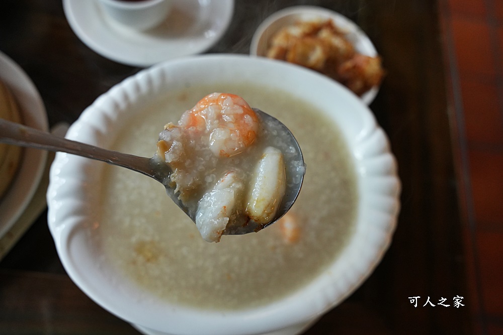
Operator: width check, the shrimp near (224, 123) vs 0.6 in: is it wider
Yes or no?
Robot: yes
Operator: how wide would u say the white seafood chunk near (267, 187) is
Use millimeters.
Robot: 17 mm
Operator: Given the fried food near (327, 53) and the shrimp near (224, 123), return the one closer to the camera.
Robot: the shrimp
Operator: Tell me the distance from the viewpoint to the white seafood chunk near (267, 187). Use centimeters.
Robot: 28.2 cm
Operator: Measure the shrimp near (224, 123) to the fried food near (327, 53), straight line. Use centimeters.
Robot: 18.7 cm
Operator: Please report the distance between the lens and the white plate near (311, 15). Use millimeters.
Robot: 469 mm
